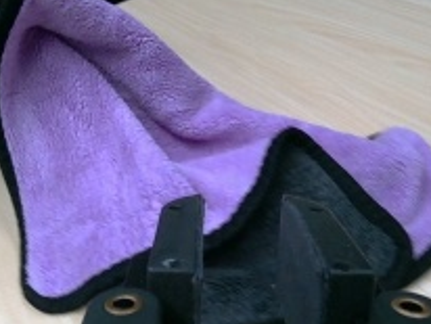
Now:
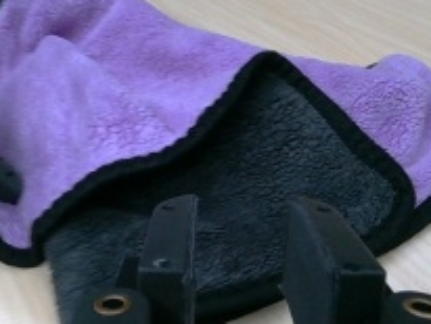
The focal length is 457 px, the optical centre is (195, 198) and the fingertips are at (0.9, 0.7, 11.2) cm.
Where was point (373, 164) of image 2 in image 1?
[377, 222]
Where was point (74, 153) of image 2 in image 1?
[127, 218]
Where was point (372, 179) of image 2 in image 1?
[377, 235]
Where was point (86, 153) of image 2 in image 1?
[142, 225]
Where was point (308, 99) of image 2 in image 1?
[321, 165]
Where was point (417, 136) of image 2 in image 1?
[414, 201]
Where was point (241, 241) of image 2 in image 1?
[267, 286]
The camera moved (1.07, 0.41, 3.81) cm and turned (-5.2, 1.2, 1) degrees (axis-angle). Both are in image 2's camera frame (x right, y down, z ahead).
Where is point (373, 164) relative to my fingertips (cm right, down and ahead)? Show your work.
In image 1: (377, 222)
Lens distortion: small
With the camera's turn undone = (377, 222) rotated by (5.2, -1.2, -1) degrees = (366, 177)
Disparity in y = 177 - 164 = 13 px
Pixels from centre = 177 - 198 = -21 px
Depth = (focal length * move down - pixels from centre * move ahead) / disparity = (457 * 0.41 - (-21) * 3.81) / 13 = (187.37 - (-80.01)) / 13 = 267.38 / 13 = 20.6 cm
Right of the camera = (x - centre x) * depth / focal length = (373 - 195) * 20.6 / 457 = 8.0 cm
Down from the camera = (y - centre y) * depth / focal length = (164 - 198) * 20.6 / 457 = -1.5 cm
Offset = (right, down, depth) - fingertips = (8.0, -1.5, 20.6) - (0.9, 0.7, 11.2) = (7.1, -2.2, 9.4) cm
Between the fingers? no
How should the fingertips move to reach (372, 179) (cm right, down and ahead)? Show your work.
In image 1: (377, 235)
Lens distortion: small
With the camera's turn undone = (377, 235) rotated by (5.2, -1.2, -1) degrees = (366, 190)
Disparity in y = 190 - 179 = 11 px
Pixels from centre = 190 - 198 = -8 px
Depth = (focal length * move down - pixels from centre * move ahead) / disparity = (457 * 0.41 - (-8) * 3.81) / 11 = (187.37 - (-30.48)) / 11 = 217.85 / 11 = 19.8 cm
Right of the camera = (x - centre x) * depth / focal length = (372 - 195) * 19.8 / 457 = 7.7 cm
Down from the camera = (y - centre y) * depth / focal length = (179 - 198) * 19.8 / 457 = -0.8 cm
Offset = (right, down, depth) - fingertips = (7.7, -0.8, 19.8) - (0.9, 0.7, 11.2) = (6.8, -1.5, 8.6) cm
Between the fingers? no
